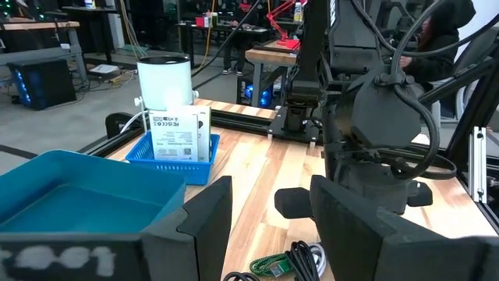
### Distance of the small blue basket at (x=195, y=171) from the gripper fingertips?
13.9 in

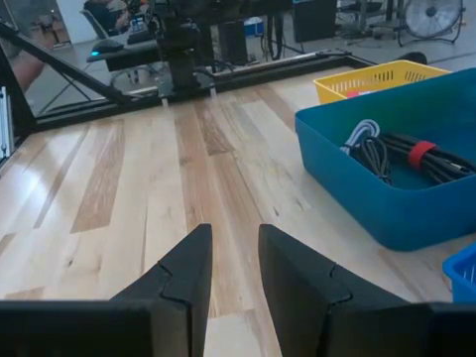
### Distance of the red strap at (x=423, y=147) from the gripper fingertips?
12.4 in

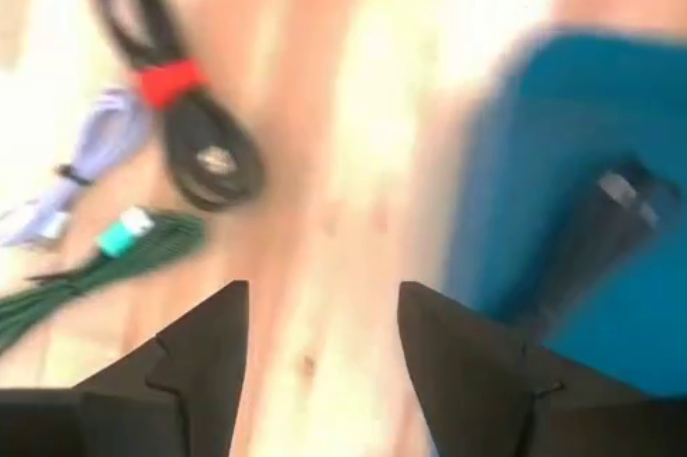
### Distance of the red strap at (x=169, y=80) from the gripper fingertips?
5.9 in

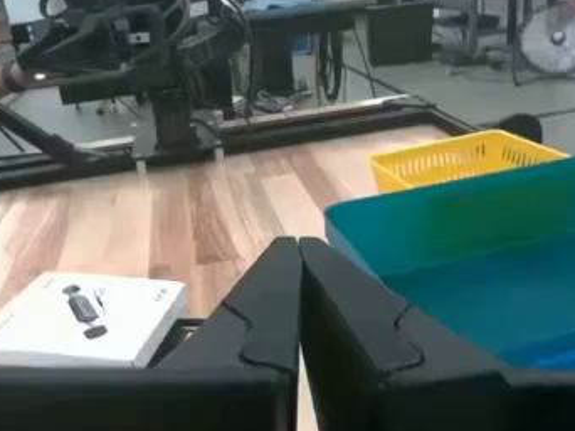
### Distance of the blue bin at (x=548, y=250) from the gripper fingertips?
16.3 in

